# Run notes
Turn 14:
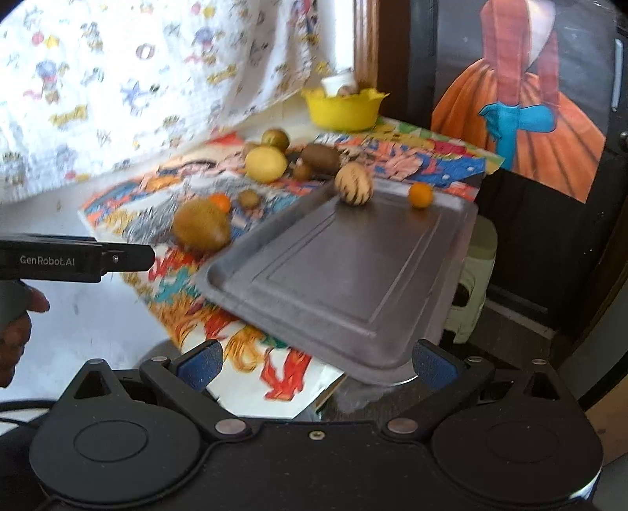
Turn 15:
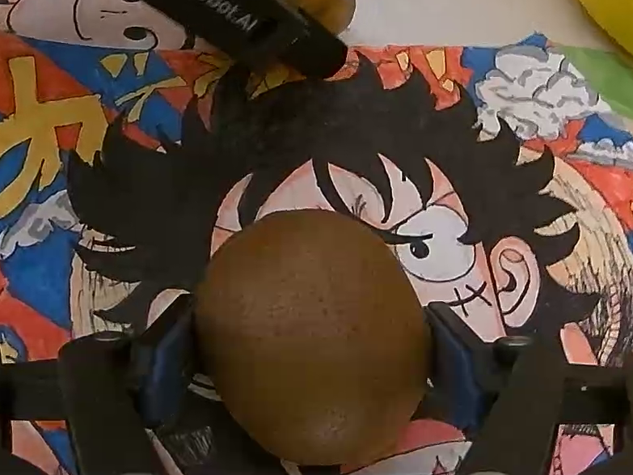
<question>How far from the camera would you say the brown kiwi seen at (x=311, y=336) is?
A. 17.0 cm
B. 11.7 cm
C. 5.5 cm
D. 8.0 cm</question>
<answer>B</answer>
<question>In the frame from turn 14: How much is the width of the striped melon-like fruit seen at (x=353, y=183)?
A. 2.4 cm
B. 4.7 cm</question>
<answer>B</answer>
